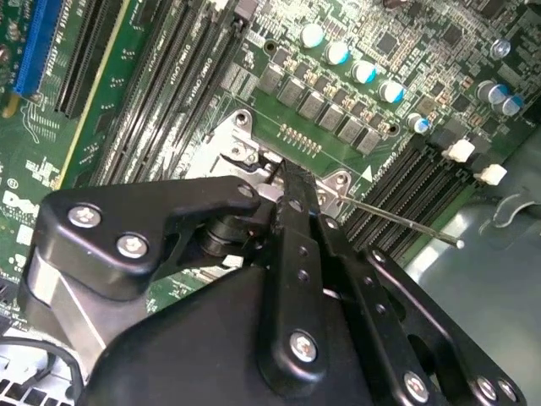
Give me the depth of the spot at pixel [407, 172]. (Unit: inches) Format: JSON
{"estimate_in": 6.4}
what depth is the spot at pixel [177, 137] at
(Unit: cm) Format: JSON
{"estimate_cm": 15.5}
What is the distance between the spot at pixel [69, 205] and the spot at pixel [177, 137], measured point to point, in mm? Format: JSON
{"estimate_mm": 89}
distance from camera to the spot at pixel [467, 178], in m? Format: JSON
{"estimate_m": 0.153}
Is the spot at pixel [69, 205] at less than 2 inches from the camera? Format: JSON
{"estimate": false}
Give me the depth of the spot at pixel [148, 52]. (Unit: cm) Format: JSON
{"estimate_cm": 13.8}
